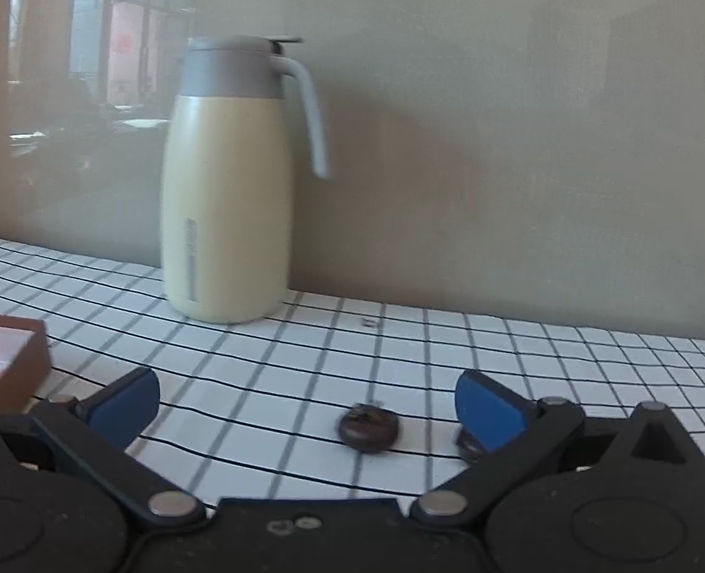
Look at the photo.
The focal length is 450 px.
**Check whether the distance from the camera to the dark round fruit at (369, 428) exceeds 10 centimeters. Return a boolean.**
true

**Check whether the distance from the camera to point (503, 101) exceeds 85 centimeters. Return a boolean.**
false

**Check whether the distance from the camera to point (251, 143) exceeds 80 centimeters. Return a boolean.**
false

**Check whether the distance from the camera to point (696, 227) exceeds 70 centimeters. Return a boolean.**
false

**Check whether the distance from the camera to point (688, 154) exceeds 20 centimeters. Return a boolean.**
true

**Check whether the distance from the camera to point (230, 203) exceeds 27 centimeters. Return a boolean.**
true

